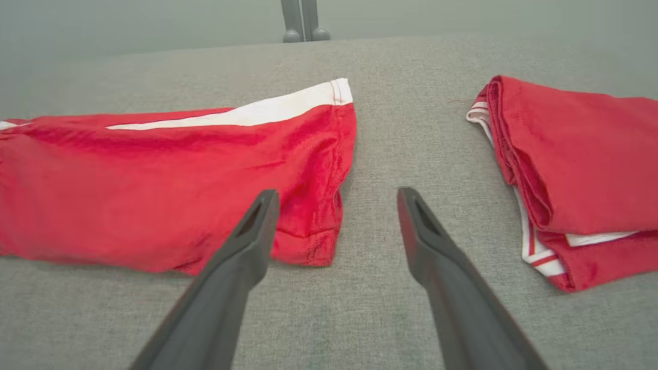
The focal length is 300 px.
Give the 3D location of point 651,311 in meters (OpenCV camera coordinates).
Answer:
(0.211, 0.083, 0.186)

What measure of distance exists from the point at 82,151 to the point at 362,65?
28.8cm

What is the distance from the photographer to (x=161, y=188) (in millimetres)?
215

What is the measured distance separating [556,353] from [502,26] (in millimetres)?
691

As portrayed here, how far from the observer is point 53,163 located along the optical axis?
0.704 ft

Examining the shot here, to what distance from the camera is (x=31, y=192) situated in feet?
0.645

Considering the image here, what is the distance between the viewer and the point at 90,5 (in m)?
0.594

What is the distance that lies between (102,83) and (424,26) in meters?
0.615

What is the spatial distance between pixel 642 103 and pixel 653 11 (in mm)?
612

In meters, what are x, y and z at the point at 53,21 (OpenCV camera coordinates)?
(-0.616, -0.365, 0.617)

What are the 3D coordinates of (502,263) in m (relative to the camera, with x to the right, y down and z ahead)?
(0.120, 0.054, 0.206)

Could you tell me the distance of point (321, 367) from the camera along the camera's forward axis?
181mm

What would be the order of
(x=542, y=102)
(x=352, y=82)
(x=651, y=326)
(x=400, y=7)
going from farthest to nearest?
(x=400, y=7) > (x=352, y=82) > (x=542, y=102) > (x=651, y=326)

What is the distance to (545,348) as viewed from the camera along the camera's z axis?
0.180 m

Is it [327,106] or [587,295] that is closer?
[587,295]

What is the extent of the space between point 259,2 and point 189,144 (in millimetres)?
495

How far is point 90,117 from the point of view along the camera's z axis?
272mm

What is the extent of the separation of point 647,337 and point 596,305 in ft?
0.111

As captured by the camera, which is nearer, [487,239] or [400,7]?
[487,239]

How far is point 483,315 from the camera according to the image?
0.063 m

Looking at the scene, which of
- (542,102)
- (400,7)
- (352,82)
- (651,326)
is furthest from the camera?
(400,7)

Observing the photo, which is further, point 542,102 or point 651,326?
point 542,102

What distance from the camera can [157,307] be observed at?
0.656ft
